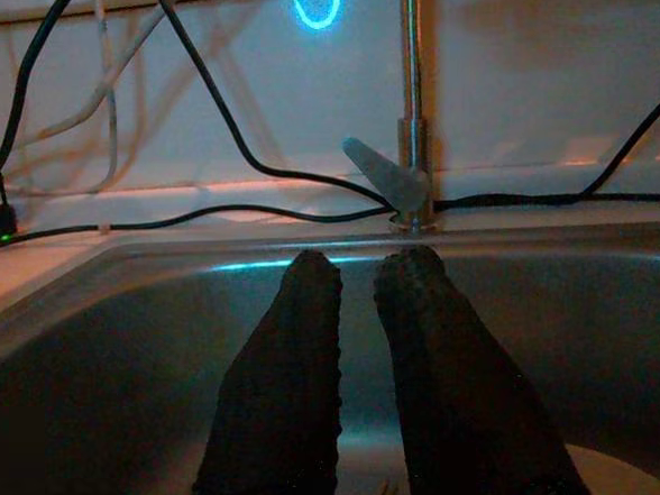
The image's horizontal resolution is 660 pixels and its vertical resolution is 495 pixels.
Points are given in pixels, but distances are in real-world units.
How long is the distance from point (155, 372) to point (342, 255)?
0.162 metres

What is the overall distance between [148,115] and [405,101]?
237 millimetres

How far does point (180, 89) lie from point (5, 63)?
0.514 feet

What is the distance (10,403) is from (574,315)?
352 mm

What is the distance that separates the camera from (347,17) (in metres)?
0.357

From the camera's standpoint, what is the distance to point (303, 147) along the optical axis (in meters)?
0.406

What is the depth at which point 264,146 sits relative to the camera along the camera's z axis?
16.20 inches

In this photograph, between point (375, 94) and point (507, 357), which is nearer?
point (507, 357)

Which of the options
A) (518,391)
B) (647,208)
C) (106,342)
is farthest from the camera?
(647,208)

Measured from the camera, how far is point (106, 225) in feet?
1.422

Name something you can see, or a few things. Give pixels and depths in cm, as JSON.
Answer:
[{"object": "pale dish", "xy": [635, 482], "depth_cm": 28.5}]

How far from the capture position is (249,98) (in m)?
0.395

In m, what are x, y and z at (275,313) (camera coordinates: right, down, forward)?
(-0.009, 0.011, 0.078)

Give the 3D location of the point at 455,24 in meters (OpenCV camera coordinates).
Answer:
(0.099, -0.176, 0.353)

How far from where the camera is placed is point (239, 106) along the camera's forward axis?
1.309ft

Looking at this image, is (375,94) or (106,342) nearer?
(106,342)

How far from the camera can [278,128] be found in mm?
402

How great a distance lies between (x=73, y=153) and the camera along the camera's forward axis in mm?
438
